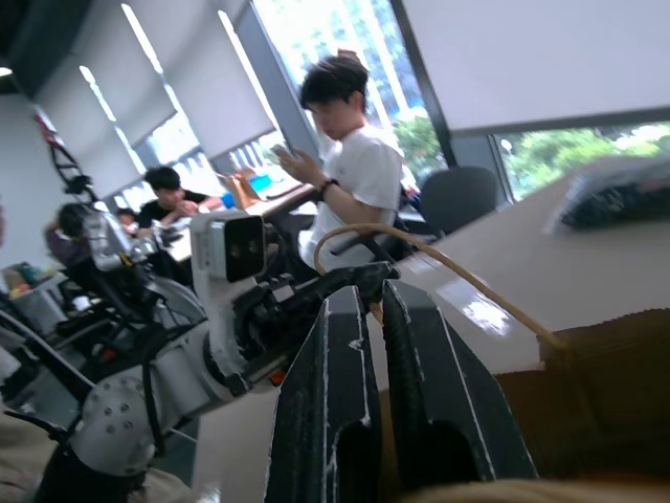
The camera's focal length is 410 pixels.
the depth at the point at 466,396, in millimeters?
It's about 63 millimeters away.
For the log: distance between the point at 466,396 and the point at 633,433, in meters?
They're about 0.20 meters apart.
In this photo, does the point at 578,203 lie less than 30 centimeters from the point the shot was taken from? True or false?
false
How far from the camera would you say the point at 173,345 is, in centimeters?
Depth: 31 centimeters.
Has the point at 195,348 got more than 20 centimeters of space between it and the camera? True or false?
true
